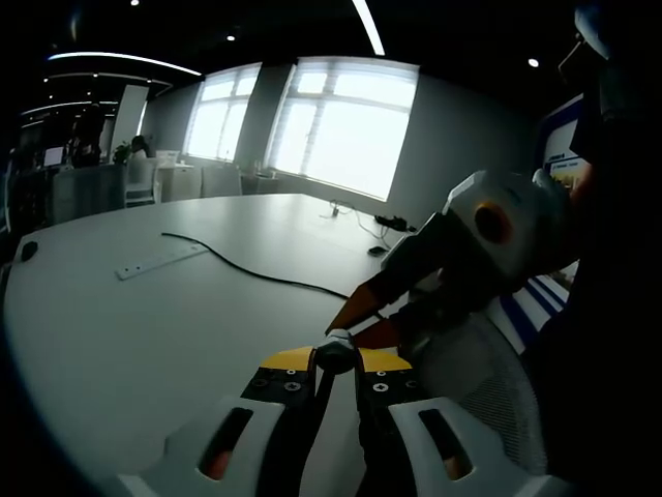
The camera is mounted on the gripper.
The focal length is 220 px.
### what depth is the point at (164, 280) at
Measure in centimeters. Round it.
39 centimeters

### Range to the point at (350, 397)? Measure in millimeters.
279 millimeters

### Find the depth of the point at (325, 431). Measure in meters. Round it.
0.21 meters

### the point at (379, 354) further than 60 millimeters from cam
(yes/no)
yes

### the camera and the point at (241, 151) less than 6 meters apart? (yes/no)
yes

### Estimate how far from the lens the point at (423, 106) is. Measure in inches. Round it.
77 inches

